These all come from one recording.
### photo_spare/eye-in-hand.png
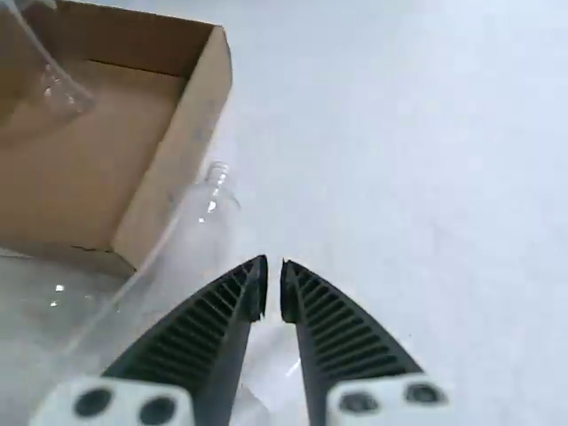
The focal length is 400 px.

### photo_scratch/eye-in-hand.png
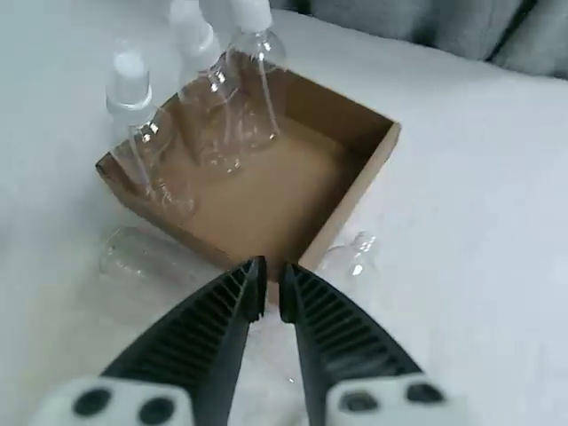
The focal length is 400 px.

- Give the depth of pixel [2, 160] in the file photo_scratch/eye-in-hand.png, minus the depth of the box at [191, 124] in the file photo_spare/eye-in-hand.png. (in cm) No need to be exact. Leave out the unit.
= 10
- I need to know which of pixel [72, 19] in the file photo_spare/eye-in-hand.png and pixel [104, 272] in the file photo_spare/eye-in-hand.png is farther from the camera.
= pixel [72, 19] in the file photo_spare/eye-in-hand.png
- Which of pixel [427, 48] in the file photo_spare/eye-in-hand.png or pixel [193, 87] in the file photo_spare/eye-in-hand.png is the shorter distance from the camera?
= pixel [193, 87] in the file photo_spare/eye-in-hand.png
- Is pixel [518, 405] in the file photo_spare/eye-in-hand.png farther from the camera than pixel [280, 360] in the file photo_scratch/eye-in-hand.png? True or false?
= false
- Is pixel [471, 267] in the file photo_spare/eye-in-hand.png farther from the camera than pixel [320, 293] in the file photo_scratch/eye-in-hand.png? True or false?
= true
